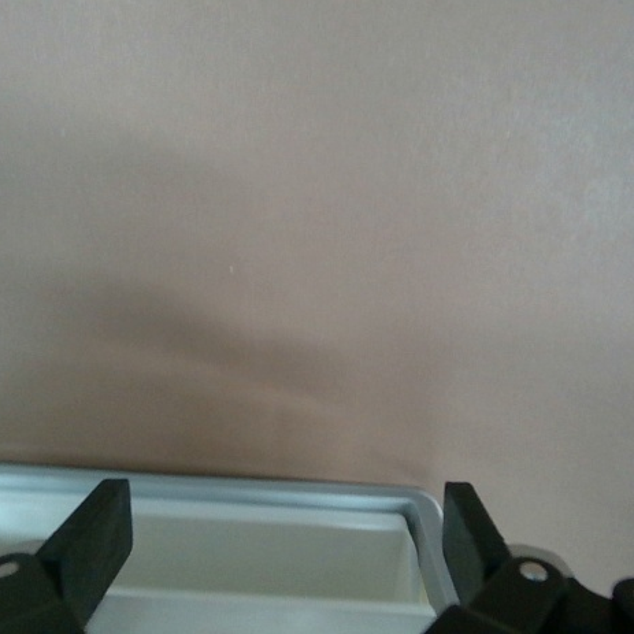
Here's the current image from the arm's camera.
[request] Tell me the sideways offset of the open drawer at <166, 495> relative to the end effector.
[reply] 6.9 cm to the left
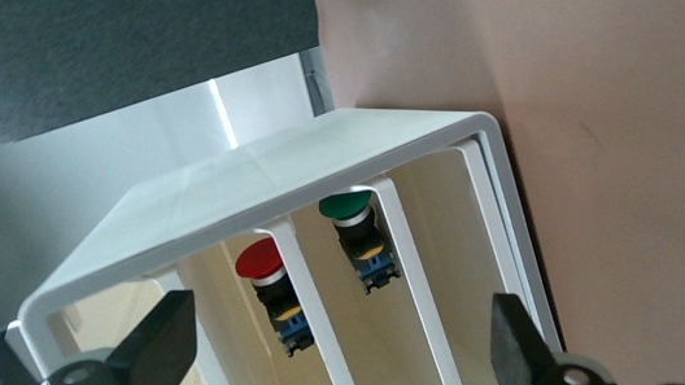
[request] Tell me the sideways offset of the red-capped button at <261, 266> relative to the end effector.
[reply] 6.5 cm to the left
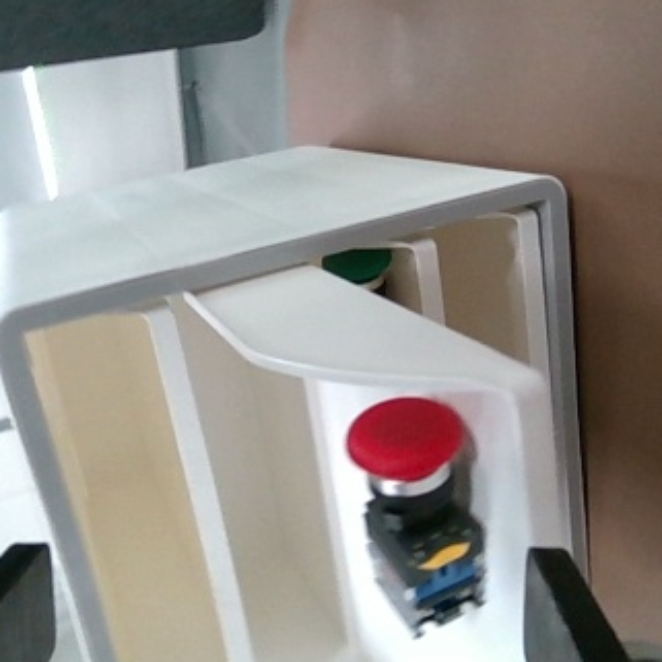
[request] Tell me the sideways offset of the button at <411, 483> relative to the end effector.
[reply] 3.4 cm to the right
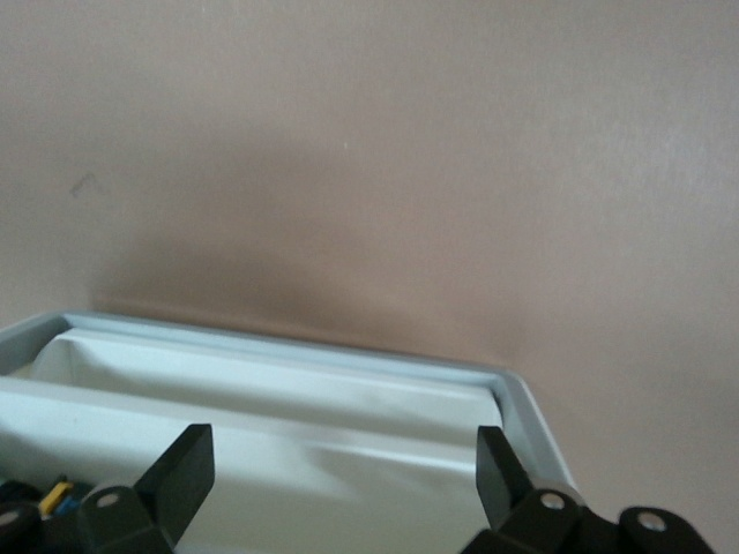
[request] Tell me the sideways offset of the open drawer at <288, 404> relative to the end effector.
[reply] 3.8 cm to the left
